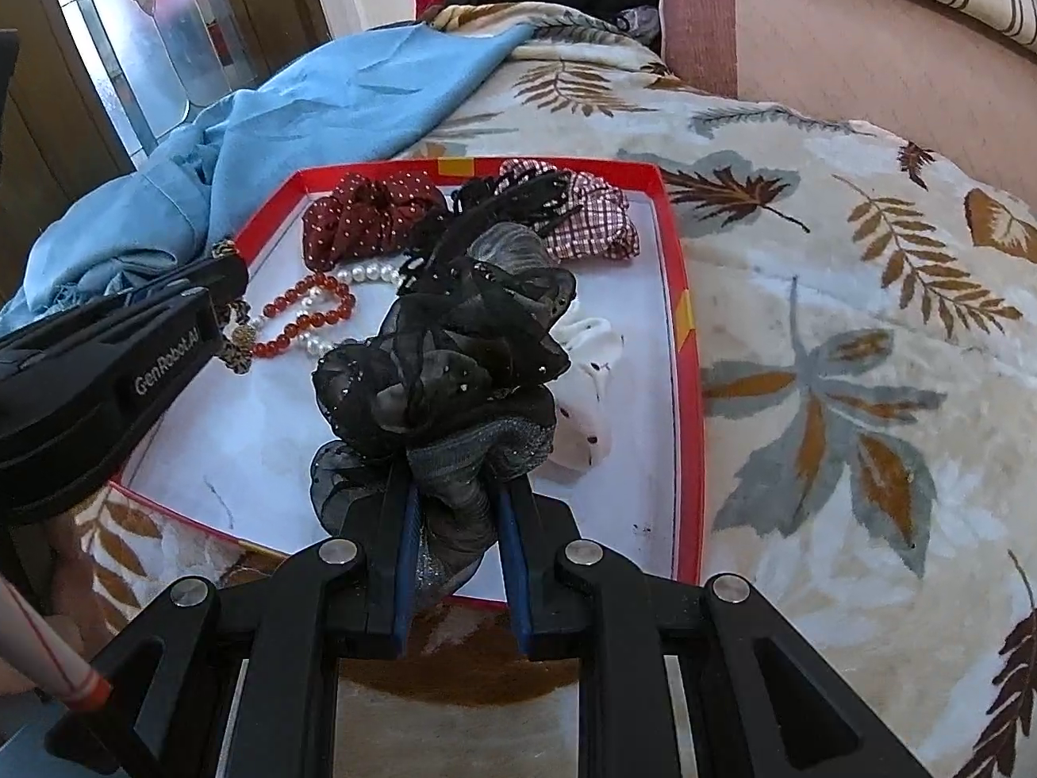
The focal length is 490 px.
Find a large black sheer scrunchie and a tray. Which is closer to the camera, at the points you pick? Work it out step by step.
Large black sheer scrunchie: at (447, 393), depth ≈ 10.2 cm
Tray: at (227, 457), depth ≈ 20.9 cm
Depths: 10.2 < 20.9
Closer to the camera: large black sheer scrunchie
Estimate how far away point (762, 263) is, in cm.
23.7
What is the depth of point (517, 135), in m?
0.397
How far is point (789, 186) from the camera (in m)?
0.286
